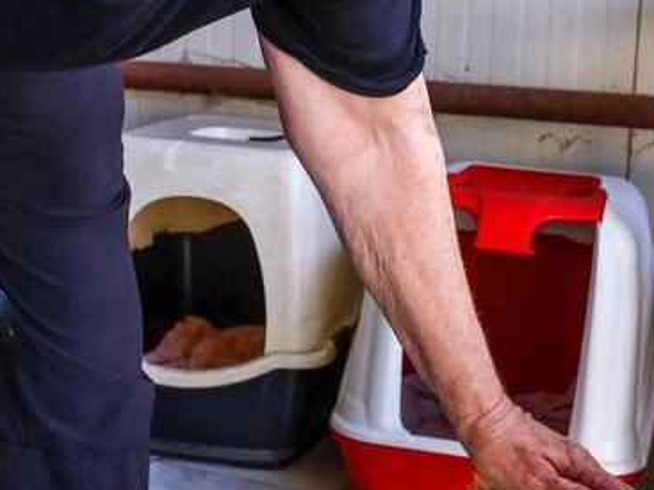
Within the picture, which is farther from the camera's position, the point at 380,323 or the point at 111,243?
the point at 380,323

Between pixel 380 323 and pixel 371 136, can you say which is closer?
pixel 371 136

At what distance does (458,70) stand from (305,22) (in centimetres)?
113

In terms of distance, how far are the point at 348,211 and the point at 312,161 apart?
0.05 metres

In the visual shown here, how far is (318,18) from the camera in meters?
1.08

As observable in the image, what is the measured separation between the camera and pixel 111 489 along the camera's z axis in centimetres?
134

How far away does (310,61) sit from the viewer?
113 centimetres

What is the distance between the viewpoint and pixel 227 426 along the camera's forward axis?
6.59ft

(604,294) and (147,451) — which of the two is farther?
(604,294)

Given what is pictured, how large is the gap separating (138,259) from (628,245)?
0.83 m

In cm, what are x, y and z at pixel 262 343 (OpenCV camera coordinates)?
(-10, 15, 208)

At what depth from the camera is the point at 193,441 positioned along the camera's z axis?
203 centimetres

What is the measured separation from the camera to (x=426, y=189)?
117cm

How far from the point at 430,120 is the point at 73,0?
0.44 meters

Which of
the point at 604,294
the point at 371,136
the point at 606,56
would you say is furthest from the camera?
the point at 606,56

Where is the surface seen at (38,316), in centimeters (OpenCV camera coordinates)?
(-28, 7, 129)

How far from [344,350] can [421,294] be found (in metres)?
0.93

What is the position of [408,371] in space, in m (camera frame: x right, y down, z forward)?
(0.12, 0.18, 2.00)

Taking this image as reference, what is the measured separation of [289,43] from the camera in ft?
3.74

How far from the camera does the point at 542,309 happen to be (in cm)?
211

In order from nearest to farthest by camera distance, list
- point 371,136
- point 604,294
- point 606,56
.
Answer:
1. point 371,136
2. point 604,294
3. point 606,56

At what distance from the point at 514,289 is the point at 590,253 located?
6.2 inches

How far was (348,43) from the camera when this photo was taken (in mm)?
1096
